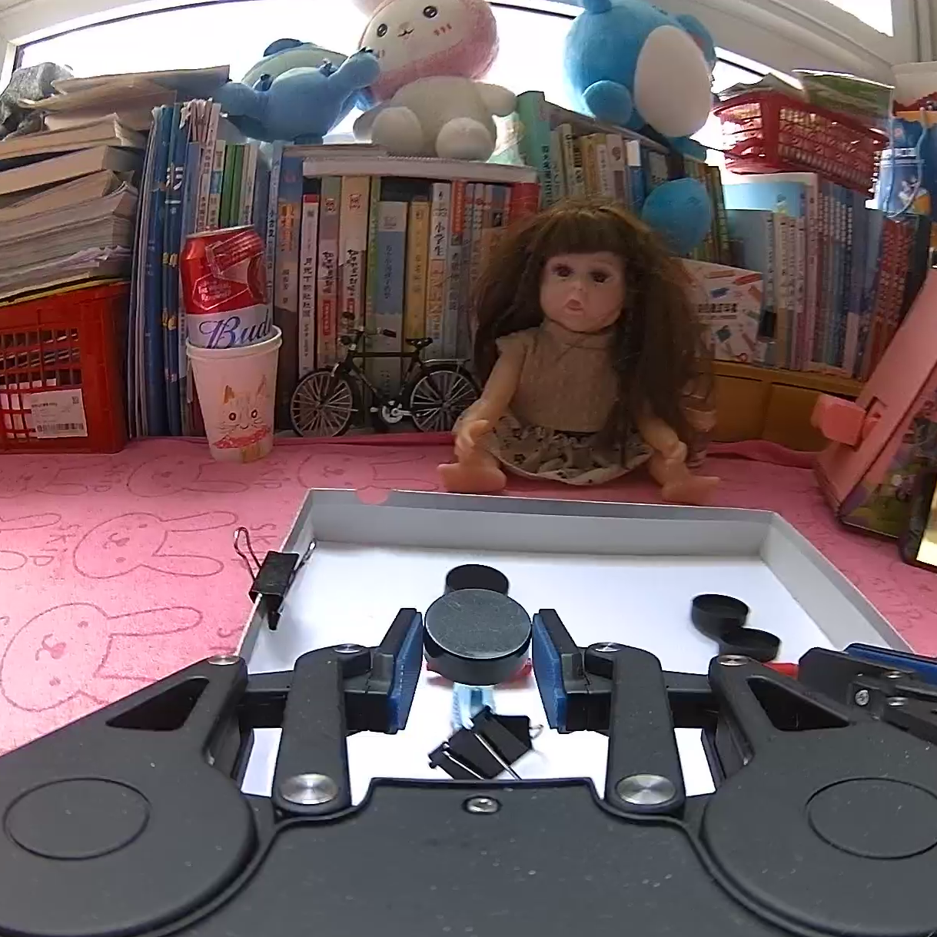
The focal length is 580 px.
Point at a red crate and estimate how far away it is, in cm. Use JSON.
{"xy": [773, 133], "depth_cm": 49.2}
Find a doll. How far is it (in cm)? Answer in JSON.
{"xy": [589, 352], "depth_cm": 42.9}
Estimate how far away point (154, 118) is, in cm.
34.8
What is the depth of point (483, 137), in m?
0.45
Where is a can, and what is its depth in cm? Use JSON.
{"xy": [222, 265], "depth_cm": 35.5}
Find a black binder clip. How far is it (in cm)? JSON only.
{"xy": [491, 744], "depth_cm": 17.4}
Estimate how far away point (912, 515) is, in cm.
36.6
